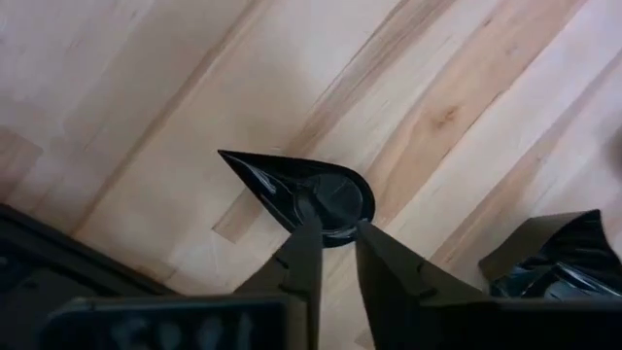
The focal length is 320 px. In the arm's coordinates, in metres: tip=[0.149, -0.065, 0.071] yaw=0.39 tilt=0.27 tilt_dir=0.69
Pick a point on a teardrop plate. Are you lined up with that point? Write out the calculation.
Teardrop plate: at (291, 185)
Spot straight below the gripper: (301, 183)
Gap right in the image ≈ -0.006 m
Gap up in the image ≈ -0.001 m
Image right, in the arm's axes = (cos(yaw), sin(yaw)) = (cos(0.39), sin(0.39)) = (0.925, 0.380)
Image up, in the arm's axes = (-sin(yaw), cos(yaw)) = (-0.380, 0.925)
Move = gap right × image right + gap up × image up = -0.006 × (0.925, 0.380) + (-0.001) × (-0.380, 0.925) = (-0.005, -0.003) m
New position = tip + move = (0.149, -0.065) + (-0.005, -0.003) = (0.144, -0.068) m
Distance to move = √((-0.005)² + (-0.003)²) = 0.006 m
Lined up (within 0.02 m)? 0.006 < 0.02, so yes
